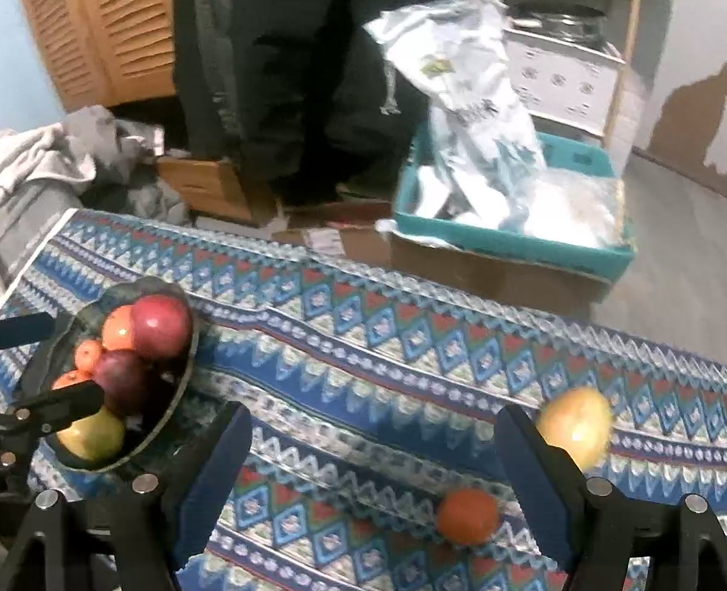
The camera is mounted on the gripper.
Input: Which is the more faraway one, the spot at (455, 283) or the spot at (440, 51)?
Options: the spot at (440, 51) | the spot at (455, 283)
Output: the spot at (455, 283)
Input: Quick one: depth of the spot at (445, 339)?
Options: 497 millimetres | 353 millimetres | 251 millimetres
Output: 353 millimetres
Input: Check which of the spot at (364, 358) and the spot at (376, 112) is farther from the camera.
Options: the spot at (364, 358) | the spot at (376, 112)
Output: the spot at (376, 112)
Input: Give the 3D distance separating the spot at (455, 283) and the spot at (440, 51).
Options: 96 millimetres | 182 millimetres | 344 millimetres
Output: 344 millimetres
Input: Tell me the distance from the viewpoint to the spot at (230, 376).
Options: 330 millimetres | 155 millimetres
Output: 330 millimetres
Input: How far away from the viewer does the spot at (499, 477) sit?
Options: 477 millimetres | 285 millimetres
Output: 285 millimetres
